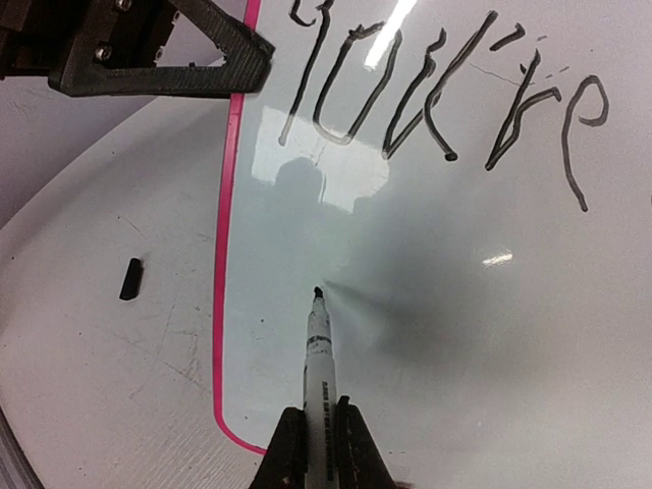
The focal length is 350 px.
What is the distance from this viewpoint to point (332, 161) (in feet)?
0.420

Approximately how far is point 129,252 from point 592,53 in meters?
0.379

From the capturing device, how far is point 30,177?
382 millimetres

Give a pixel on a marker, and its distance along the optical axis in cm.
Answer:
(318, 351), 10.7 cm

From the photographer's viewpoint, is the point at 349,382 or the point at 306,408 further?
the point at 349,382

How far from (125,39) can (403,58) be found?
0.353ft

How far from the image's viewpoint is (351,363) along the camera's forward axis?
0.508 ft

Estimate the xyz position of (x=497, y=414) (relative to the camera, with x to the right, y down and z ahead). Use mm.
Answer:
(89, 83, 145)

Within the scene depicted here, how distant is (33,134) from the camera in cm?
35.6

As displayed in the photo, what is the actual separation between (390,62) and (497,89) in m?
0.039

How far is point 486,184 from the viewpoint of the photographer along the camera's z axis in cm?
11.6

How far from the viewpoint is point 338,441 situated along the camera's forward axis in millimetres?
73

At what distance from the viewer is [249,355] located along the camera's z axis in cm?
16.9

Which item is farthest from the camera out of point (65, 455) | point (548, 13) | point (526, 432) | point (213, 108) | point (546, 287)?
point (213, 108)

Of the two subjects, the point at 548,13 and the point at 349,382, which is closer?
the point at 548,13

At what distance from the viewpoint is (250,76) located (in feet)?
0.384

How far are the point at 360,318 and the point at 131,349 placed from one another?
0.220 meters

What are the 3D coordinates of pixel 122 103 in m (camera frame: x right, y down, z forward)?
(-0.302, -0.221, 0.456)
